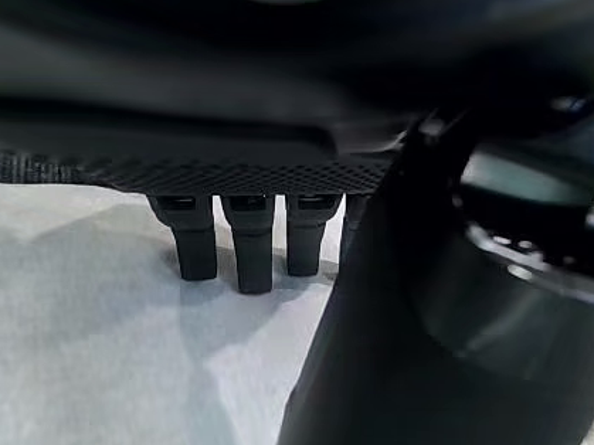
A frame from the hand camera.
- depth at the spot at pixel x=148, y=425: 15.5 cm
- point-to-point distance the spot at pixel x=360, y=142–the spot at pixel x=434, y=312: 3.1 cm
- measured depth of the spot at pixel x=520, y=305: 6.2 cm
